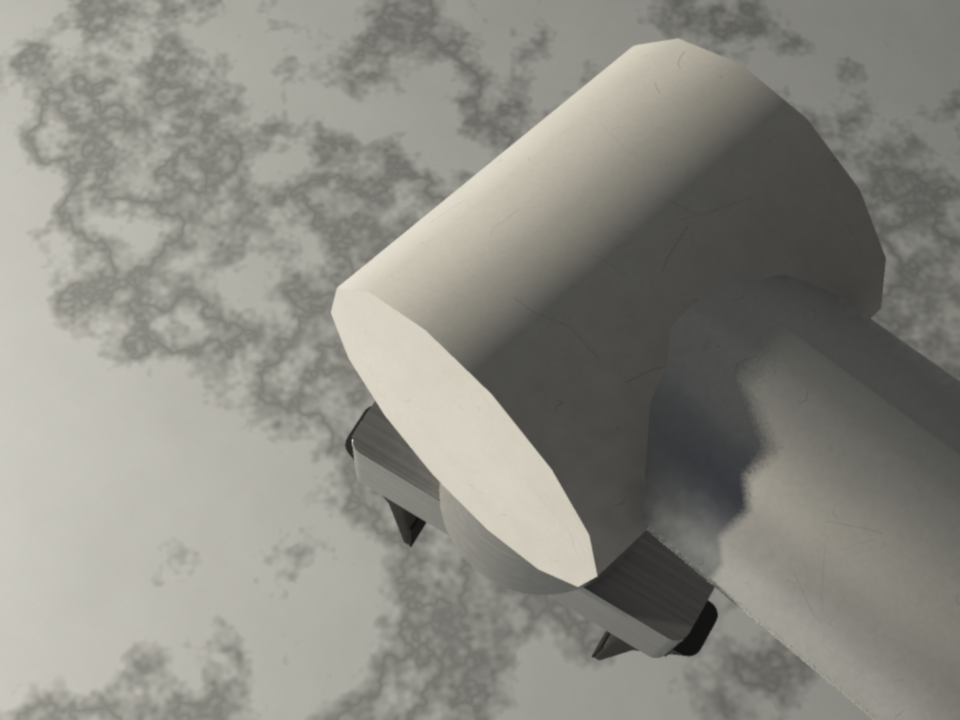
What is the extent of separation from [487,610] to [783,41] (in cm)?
34.5

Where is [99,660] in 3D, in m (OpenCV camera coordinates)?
(-0.168, 0.132, 0.709)

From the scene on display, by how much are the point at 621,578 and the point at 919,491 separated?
0.168m

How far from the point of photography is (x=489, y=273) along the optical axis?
223 mm

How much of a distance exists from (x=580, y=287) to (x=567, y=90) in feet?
2.054

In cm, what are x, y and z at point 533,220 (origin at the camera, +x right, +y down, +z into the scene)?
(0.8, -2.0, 22.8)

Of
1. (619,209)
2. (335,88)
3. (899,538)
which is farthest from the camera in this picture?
(335,88)

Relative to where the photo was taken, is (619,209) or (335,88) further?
(335,88)

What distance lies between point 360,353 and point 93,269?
564 millimetres

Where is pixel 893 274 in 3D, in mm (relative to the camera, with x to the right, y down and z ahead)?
(203, -42, 789)

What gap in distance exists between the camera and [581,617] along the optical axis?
71.7 cm

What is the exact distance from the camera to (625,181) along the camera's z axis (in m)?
0.229

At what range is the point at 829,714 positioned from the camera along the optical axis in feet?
2.294

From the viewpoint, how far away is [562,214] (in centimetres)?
22.7

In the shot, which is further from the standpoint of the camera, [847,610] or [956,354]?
[956,354]

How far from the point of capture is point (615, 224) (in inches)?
8.92

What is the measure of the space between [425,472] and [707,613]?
0.279 ft

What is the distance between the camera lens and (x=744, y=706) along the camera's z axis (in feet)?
2.299

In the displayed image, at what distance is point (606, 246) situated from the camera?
8.86 inches

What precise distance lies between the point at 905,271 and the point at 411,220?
24.4 cm

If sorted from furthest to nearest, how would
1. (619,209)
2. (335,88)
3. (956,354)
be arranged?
1. (335,88)
2. (956,354)
3. (619,209)

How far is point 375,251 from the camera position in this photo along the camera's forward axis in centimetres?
79.5
